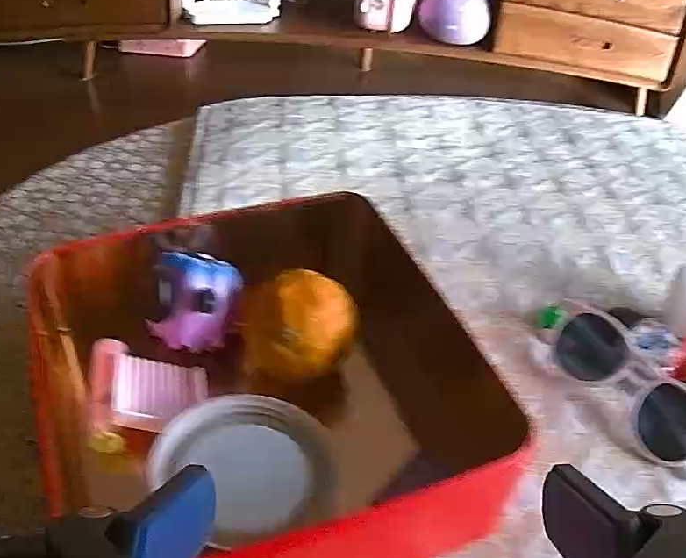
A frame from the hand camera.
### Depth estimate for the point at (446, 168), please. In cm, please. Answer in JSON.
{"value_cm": 50.6}

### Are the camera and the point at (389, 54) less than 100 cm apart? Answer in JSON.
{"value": false}

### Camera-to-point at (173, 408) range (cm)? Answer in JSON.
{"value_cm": 28.4}

